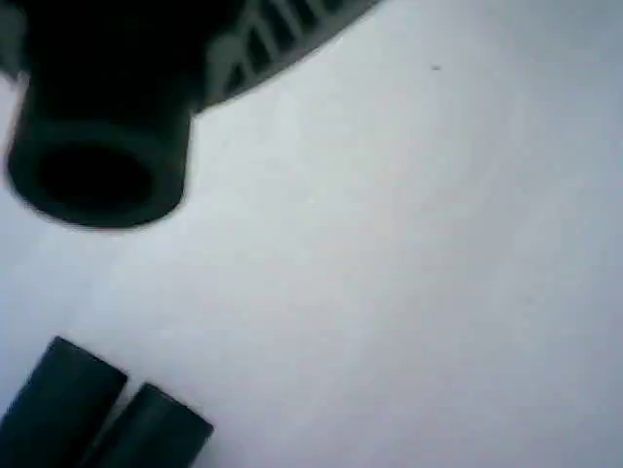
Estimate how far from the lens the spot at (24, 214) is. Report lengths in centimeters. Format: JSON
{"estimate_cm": 22.7}
